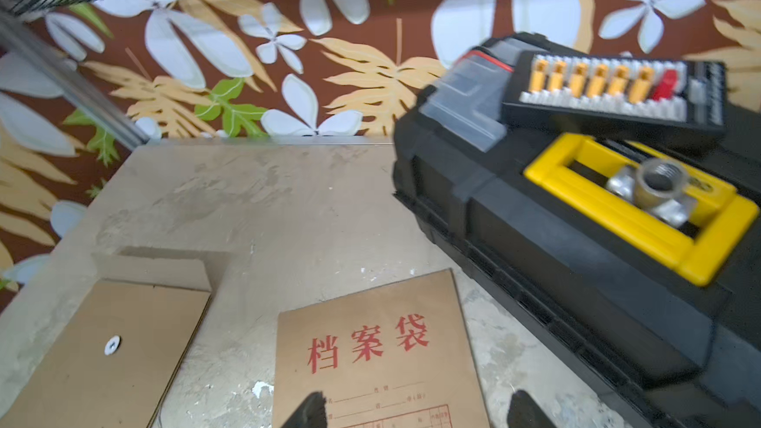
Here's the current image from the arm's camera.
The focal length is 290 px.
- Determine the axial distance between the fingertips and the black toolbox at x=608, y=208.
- 12 centimeters
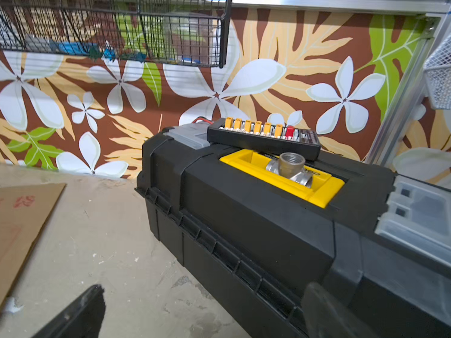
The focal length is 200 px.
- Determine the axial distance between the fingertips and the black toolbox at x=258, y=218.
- 9 centimeters
